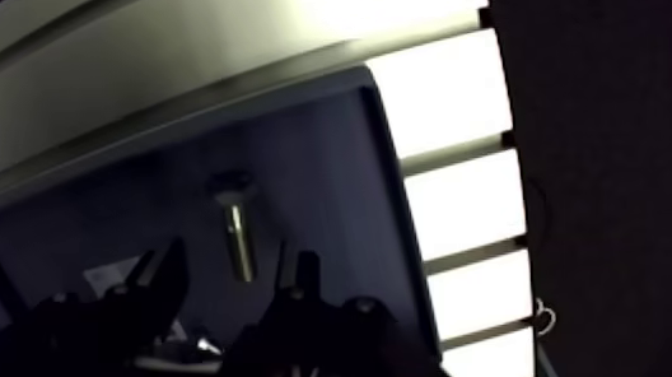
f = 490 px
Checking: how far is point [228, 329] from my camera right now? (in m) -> about 0.218 metres
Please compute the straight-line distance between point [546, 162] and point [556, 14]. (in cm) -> about 39.5 centimetres
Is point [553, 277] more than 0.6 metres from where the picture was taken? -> yes
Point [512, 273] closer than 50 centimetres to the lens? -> yes
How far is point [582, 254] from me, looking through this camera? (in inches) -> about 53.2 inches
